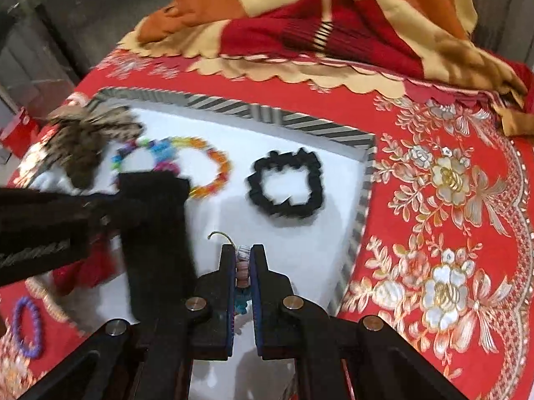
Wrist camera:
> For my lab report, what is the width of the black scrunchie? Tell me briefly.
Width-wise, the black scrunchie comes in at 5.7 centimeters.
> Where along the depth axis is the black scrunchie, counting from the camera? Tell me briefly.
The black scrunchie has a depth from the camera of 20.7 centimeters.
